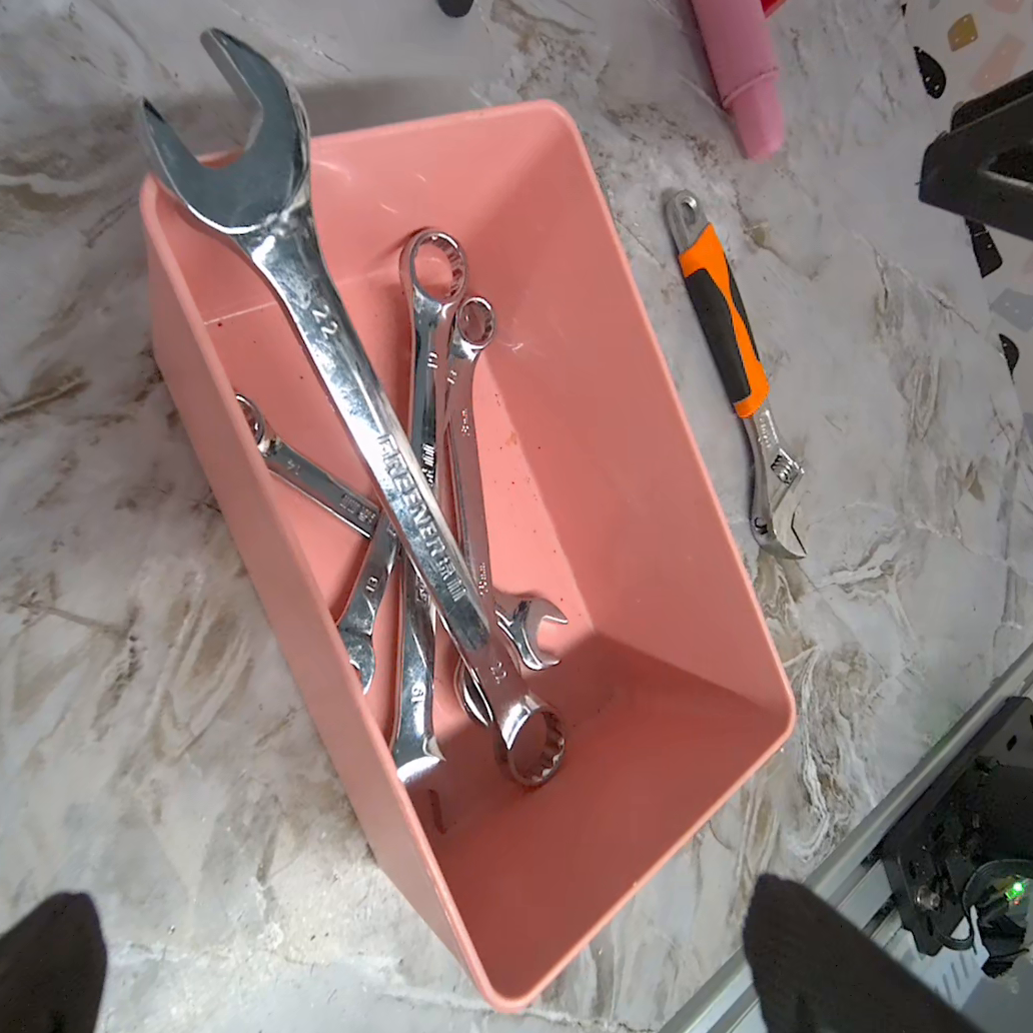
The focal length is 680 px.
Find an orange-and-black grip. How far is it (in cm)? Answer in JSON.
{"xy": [708, 270], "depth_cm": 36.7}
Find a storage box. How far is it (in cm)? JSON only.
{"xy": [513, 867], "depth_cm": 24.1}
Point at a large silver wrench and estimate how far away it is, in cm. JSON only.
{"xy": [247, 199], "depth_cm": 16.8}
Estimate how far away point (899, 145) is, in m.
0.508
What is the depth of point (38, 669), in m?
0.213
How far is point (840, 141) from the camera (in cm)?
46.9
